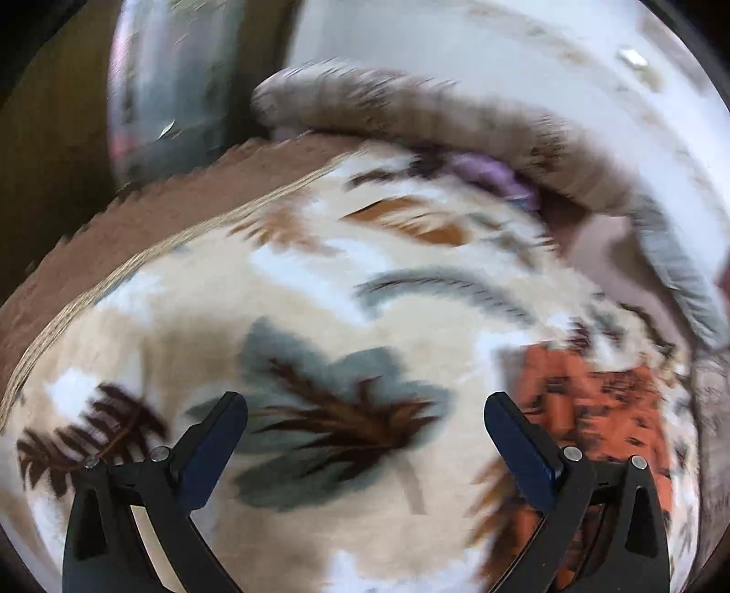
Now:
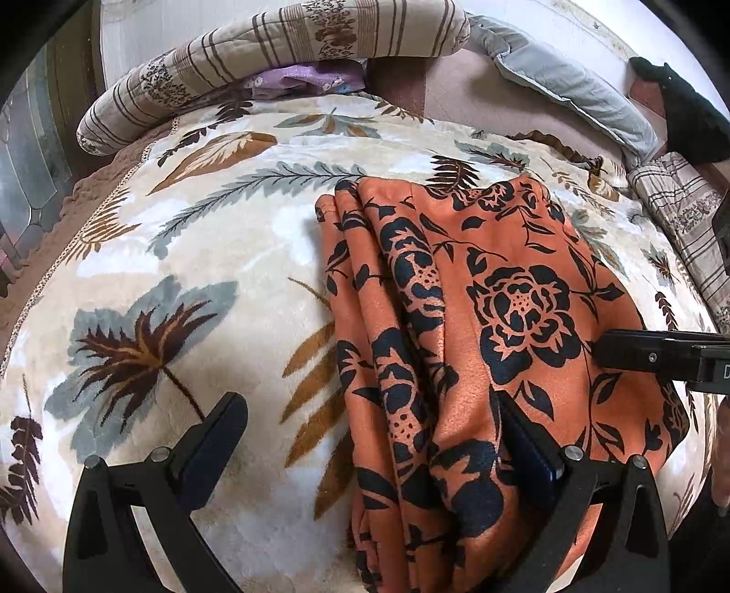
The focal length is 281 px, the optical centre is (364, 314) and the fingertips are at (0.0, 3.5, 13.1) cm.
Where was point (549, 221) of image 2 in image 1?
[649, 414]
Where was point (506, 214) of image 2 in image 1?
[626, 405]
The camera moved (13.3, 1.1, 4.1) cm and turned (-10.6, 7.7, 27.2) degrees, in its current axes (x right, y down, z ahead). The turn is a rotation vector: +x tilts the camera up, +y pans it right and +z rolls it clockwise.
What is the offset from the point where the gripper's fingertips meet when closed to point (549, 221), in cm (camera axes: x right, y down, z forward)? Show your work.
Match in image 1: (649, 414)
Lens distortion: too large to triangulate
Depth ~ 17.6 cm
Right of the camera ~ 14.5 cm
Down from the camera ~ -7.3 cm
From the fingertips = (right, down, depth) - fingertips = (14.5, -7.3, 17.6) - (0.0, 3.5, 13.1) = (14.5, -10.8, 4.5) cm
Between the fingers? no
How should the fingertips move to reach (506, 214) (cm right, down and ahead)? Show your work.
Match in image 1: (626, 405)
Lens distortion: too large to triangulate
Depth ~ 18.0 cm
Right of the camera ~ 10.6 cm
Down from the camera ~ -7.5 cm
From the fingertips = (right, down, depth) - fingertips = (10.6, -7.5, 18.0) - (0.0, 3.5, 13.1) = (10.6, -11.0, 4.9) cm
Between the fingers? no
